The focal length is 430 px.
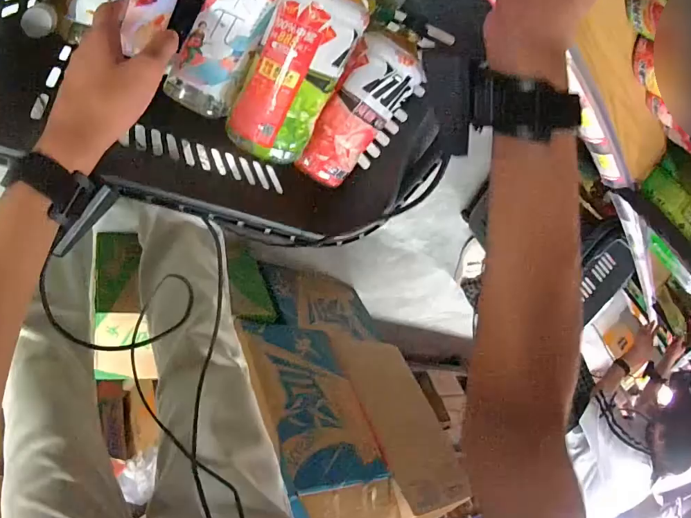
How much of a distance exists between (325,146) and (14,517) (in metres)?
0.515

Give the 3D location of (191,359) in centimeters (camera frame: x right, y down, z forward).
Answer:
(-20.0, 13.5, 52.5)

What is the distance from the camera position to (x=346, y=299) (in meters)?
1.176

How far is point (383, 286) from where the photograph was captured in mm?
1304

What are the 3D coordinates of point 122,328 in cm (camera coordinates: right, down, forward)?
(-40.3, 12.8, 69.5)

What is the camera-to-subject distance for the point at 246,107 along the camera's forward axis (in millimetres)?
376

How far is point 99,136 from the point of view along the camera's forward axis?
0.236 meters

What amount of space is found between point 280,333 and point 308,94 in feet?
1.887

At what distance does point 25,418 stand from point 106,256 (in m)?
0.449

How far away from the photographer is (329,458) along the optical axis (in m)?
0.675

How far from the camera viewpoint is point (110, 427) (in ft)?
2.863

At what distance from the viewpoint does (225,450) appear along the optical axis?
440mm

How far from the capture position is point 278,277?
0.999 metres

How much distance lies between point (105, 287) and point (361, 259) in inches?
27.56

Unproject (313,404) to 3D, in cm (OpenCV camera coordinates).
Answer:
(-5.1, 26.5, 75.0)

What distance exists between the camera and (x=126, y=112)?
25.1 cm
